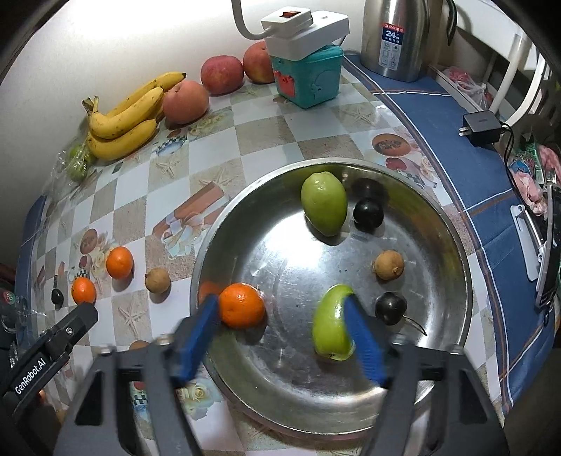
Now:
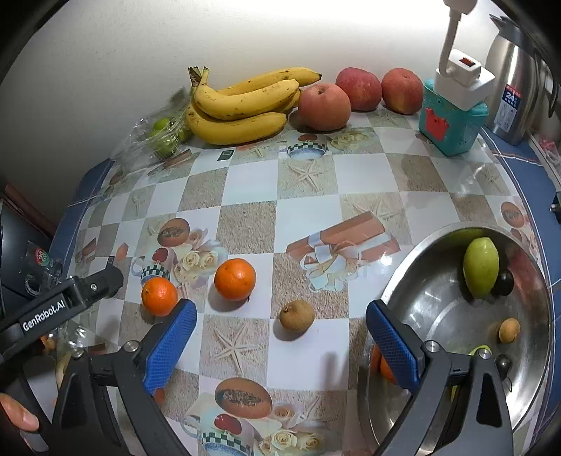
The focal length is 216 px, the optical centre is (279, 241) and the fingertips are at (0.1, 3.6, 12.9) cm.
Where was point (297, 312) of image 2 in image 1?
[151, 276]
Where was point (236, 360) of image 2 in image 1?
[133, 327]
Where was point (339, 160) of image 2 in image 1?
[194, 146]
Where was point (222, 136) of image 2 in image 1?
[113, 152]
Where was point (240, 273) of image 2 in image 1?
[119, 257]
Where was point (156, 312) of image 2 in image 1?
[81, 302]
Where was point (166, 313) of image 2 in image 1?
[88, 302]
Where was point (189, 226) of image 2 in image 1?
[96, 233]
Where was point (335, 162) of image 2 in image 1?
[190, 149]
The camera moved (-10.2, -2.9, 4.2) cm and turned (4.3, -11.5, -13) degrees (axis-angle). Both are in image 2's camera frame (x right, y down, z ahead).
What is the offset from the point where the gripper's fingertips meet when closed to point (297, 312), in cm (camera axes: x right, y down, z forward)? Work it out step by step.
Same point in image 1: (151, 276)
Lens distortion: too large to triangulate
Depth by eye ≈ 15.2 cm
Right of the camera ≈ 1.4 cm
Down from the camera ≈ 5.2 cm
Offset = (right, down, depth) − fingertips = (1.4, 5.2, 15.2) − (0.1, 3.6, 12.9) = (1.3, 1.6, 2.3) cm
Between the fingers? no
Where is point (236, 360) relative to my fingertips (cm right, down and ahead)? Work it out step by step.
Same point in image 1: (133, 327)
Lens distortion: too large to triangulate
Depth by eye ≈ 16.5 cm
Right of the camera ≈ -3.8 cm
Down from the camera ≈ 10.4 cm
Offset = (right, down, depth) − fingertips = (-3.8, 10.4, 16.5) − (0.1, 3.6, 12.9) = (-3.9, 6.8, 3.6) cm
Between the fingers? no
